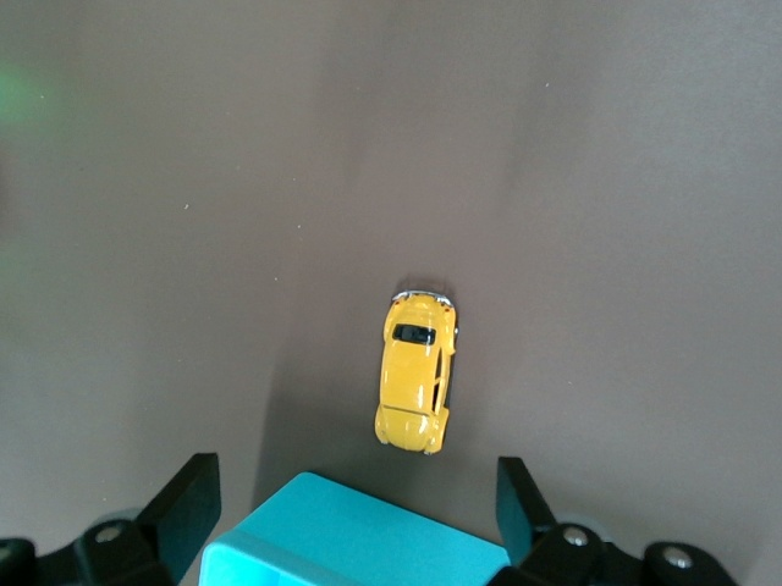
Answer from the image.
What is the position of the car expressed in the camera frame? Axes: x right, y down, z forward. Answer in m.
(0.014, 0.047, 0.289)
